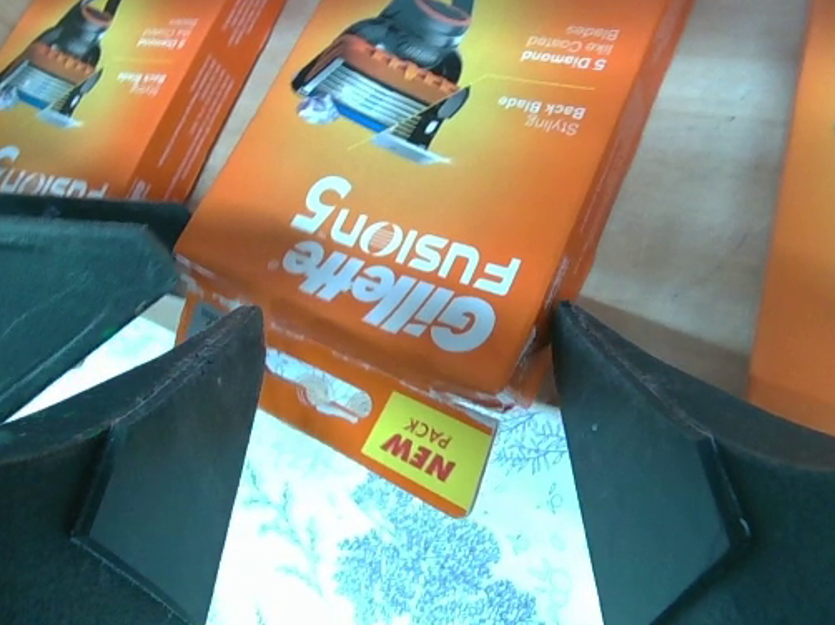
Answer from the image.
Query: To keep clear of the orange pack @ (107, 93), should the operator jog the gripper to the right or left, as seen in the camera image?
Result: Right
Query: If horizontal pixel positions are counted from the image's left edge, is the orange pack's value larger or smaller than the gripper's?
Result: Smaller
